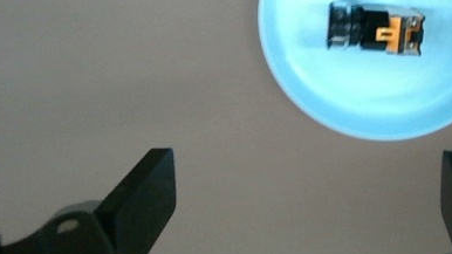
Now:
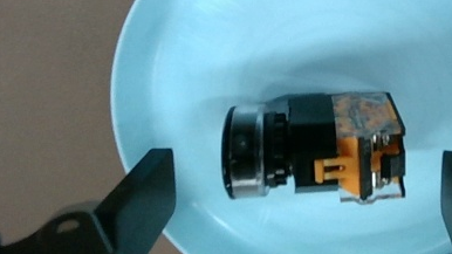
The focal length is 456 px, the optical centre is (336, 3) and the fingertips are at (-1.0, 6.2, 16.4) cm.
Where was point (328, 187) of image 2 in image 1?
[380, 47]
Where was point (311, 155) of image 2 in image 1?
[376, 25]
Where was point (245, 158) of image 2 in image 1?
[341, 24]
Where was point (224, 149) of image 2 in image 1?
[330, 19]
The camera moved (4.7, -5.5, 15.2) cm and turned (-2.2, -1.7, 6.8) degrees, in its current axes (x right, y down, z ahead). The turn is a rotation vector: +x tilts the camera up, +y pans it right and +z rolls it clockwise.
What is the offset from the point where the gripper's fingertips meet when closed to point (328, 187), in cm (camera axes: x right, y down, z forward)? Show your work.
Match in image 1: (380, 47)
Lens distortion: small
Corrected for the turn = (380, 47) rotated by (2.2, 1.7, -6.8) degrees = (397, 23)
Disparity in y = 23 - 187 = -164 px
Pixels from centre = 23 - 3 = 20 px
Depth = (focal length × move down - pixels from centre × move ahead) / disparity = (456 × (-5.5) - 20 × 15.2) / (-164) = (-2508 - 304) / (-164) = -2812 / (-164) = 17.1 cm
Right of the camera = (x - centre x) × depth / focal length = (328 - 336) × 17.1 / 456 = -0.3 cm
Down from the camera = (y - centre y) × depth / focal length = (187 - 3) × 17.1 / 456 = 6.9 cm
Offset = (right, down, depth) - fingertips = (-0.3, 6.9, 17.1) - (-1.0, 6.2, 16.4) = (0.7, 0.7, 0.7) cm
Between the fingers? maybe
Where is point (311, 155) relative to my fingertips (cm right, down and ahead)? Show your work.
Match in image 1: (376, 25)
Lens distortion: small
Corrected for the turn = (376, 25) rotated by (2.2, 1.7, -6.8) degrees = (391, 2)
Disparity in y = 2 - 155 = -153 px
Pixels from centre = 2 - 3 = -1 px
Depth = (focal length × move down - pixels from centre × move ahead) / disparity = (456 × (-5.5) - (-1) × 15.2) / (-153) = (-2508 - (-15.2)) / (-153) = -2492.8 / (-153) = 16.3 cm
Right of the camera = (x - centre x) × depth / focal length = (311 - 336) × 16.3 / 456 = -0.9 cm
Down from the camera = (y - centre y) × depth / focal length = (155 - 3) × 16.3 / 456 = 5.4 cm
Offset = (right, down, depth) - fingertips = (-0.9, 5.4, 16.3) - (-1.0, 6.2, 16.4) = (0.1, -0.8, -0.1) cm
Between the fingers? yes
